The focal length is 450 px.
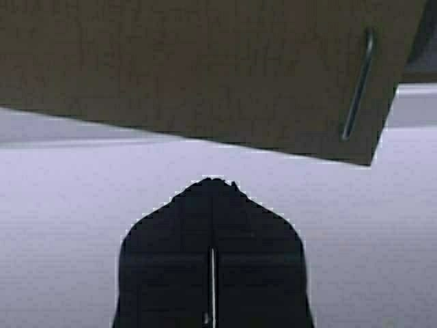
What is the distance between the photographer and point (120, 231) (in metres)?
0.75
